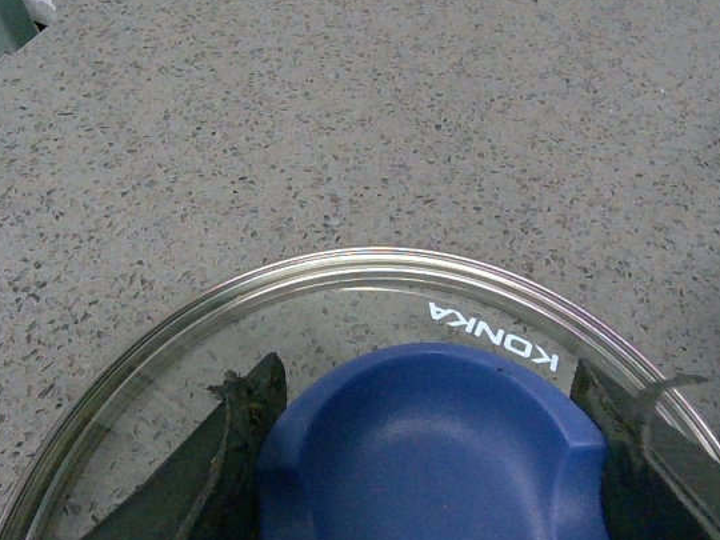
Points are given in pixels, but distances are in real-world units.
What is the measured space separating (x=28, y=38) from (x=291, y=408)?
24.7 cm

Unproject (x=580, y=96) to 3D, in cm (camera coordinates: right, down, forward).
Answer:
(9.4, -7.4, 22.3)

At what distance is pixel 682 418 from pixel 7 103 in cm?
23.8

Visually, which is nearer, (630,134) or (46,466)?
(46,466)

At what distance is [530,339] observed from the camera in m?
0.151

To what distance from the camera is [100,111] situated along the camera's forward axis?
0.641 ft

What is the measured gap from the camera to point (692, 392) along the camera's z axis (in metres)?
0.145

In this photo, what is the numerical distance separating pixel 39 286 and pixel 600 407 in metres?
0.146

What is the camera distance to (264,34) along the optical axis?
231mm

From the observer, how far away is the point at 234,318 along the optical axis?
14.6 cm

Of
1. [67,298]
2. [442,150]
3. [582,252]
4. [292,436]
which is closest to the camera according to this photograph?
[292,436]

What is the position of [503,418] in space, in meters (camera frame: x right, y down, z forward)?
(0.023, 0.024, 0.086)

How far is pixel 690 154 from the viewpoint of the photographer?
0.207 metres

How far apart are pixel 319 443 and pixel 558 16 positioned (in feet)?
0.842

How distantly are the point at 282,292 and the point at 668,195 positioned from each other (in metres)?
0.146

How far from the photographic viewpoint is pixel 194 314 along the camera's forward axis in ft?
0.462

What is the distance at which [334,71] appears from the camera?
0.718 feet

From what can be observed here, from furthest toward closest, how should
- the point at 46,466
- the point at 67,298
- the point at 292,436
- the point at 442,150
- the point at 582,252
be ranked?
1. the point at 442,150
2. the point at 582,252
3. the point at 67,298
4. the point at 46,466
5. the point at 292,436

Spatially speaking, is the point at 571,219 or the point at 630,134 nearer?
the point at 571,219

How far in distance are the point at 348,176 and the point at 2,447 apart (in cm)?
12.4

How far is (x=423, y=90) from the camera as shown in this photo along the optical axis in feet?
0.710

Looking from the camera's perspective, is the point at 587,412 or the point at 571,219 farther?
the point at 571,219

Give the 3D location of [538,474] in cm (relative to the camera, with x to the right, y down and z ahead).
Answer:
(2.8, 3.2, 8.1)
